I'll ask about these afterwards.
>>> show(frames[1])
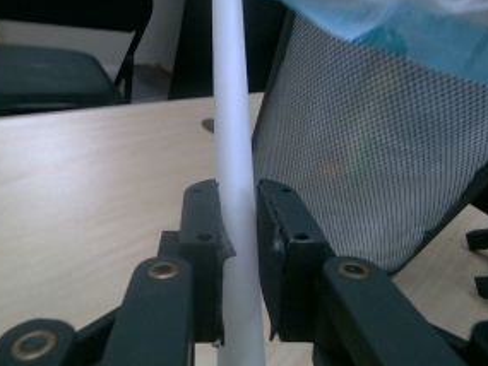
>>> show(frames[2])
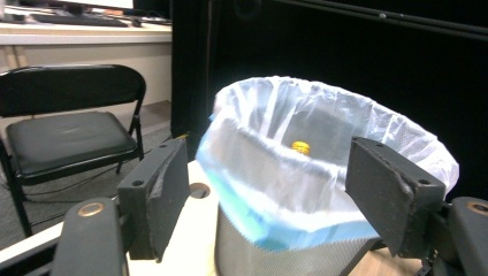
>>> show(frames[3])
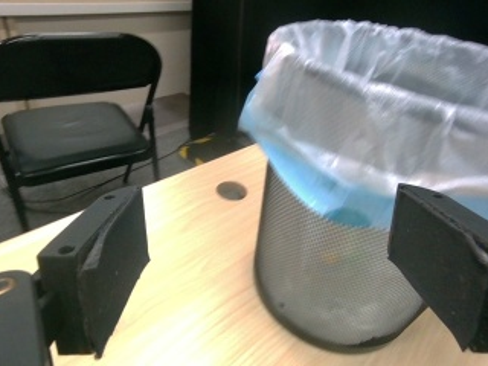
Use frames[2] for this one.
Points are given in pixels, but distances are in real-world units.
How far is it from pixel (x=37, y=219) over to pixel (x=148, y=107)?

121 centimetres

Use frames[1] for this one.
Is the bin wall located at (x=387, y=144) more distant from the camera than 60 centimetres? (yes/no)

No

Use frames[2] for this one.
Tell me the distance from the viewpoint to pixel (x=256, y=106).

34 centimetres

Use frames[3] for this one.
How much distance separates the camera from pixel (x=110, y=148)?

99 centimetres

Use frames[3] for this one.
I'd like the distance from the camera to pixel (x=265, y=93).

24 centimetres

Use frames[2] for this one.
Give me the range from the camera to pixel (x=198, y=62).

151 centimetres

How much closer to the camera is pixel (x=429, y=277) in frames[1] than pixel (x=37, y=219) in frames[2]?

67 centimetres

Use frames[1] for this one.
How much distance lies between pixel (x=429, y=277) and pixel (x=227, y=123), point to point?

37 centimetres

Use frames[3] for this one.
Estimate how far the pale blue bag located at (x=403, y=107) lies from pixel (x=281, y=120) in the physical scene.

8 centimetres

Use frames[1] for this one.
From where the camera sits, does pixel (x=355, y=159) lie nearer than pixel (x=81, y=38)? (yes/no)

Yes

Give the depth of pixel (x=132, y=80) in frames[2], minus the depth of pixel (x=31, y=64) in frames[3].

14 centimetres

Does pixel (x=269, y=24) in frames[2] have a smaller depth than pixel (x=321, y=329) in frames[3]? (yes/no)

No

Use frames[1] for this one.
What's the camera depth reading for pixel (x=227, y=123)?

12 centimetres

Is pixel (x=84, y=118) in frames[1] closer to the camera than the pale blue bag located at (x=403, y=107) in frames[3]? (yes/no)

No

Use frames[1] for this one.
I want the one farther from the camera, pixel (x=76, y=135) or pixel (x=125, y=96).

Pixel (x=125, y=96)

